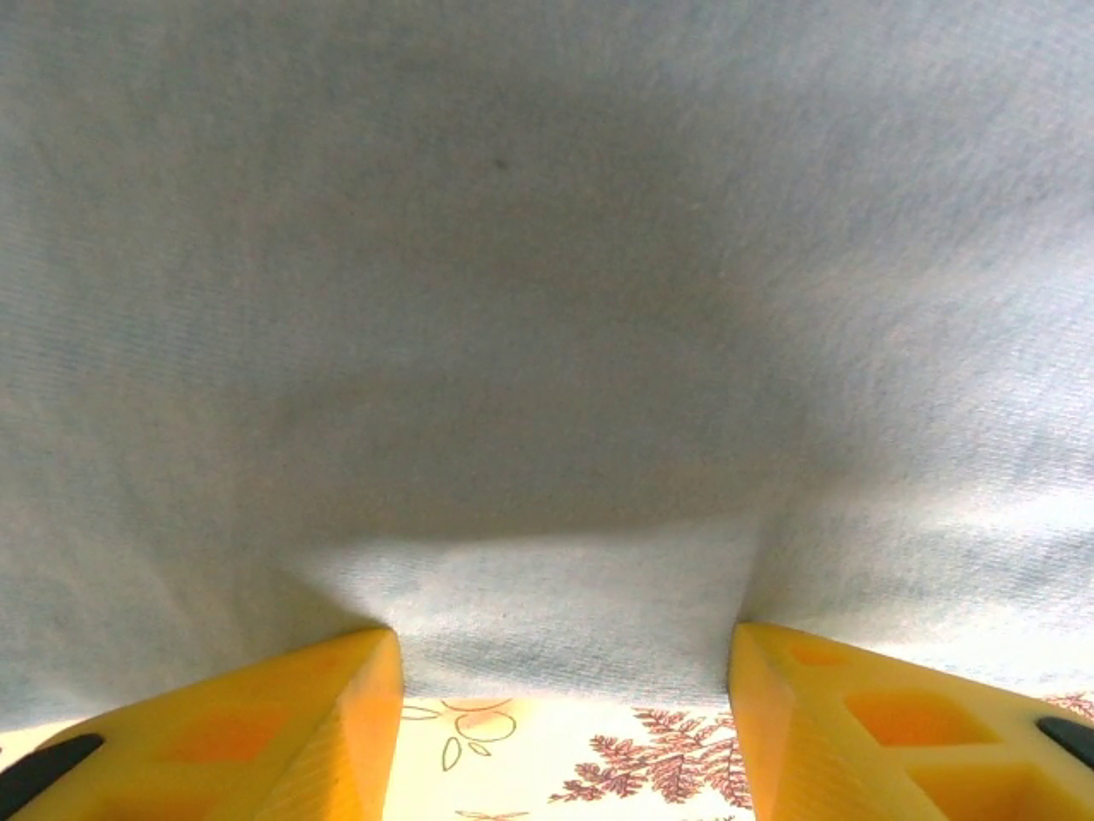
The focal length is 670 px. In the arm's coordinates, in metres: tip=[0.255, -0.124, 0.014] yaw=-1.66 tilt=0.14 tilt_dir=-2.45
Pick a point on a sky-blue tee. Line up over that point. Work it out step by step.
Sky-blue tee: at (547, 342)
Going straight down, the gripper lands at: (563, 640)
Error right in the image: about -0.001 m
Error up in the image: about 0.048 m
Image right, in the arm's axes = (cos(yaw), sin(yaw)) = (cos(-1.66), sin(-1.66)) = (-0.089, -0.996)
Image up, in the arm's axes = (-sin(yaw), cos(yaw)) = (0.996, -0.089)
Move = error right * image right + error up * image up = -0.001 * (-0.089, -0.996) + 0.048 * (0.996, -0.089) = (0.048, -0.003) m
Goal = tip + move = (0.255, -0.124) + (0.048, -0.003) = (0.303, -0.127) m
Length of the move = sqrt(0.048^2 + (-0.003)^2) = 0.048 m
Lined up already (within 0.02 m)? 0.048 >= 0.02, so no
